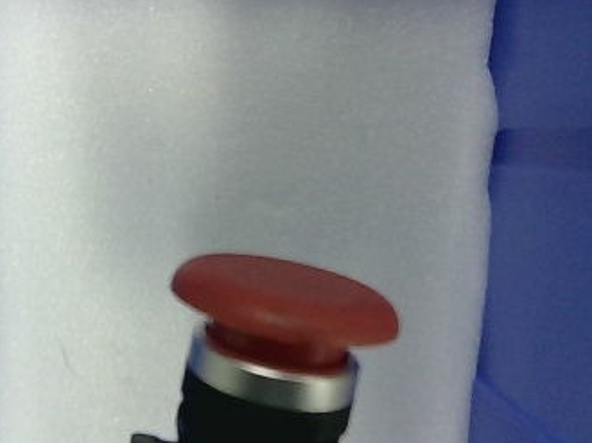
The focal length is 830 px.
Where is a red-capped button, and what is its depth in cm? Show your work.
Pixel: (278, 314)
Edges: (172, 290), (391, 338)
Span in pixels = √((391 - 172)² + (338 - 290)²) = 224 px
Physical span ≈ 4.3 cm
Distance from the camera = focal length × physical span / span in pixels = 830 × 4.3 / 224 = 15.9 cm
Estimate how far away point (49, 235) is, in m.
0.276
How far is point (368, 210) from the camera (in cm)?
27.3
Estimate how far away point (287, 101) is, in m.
0.270
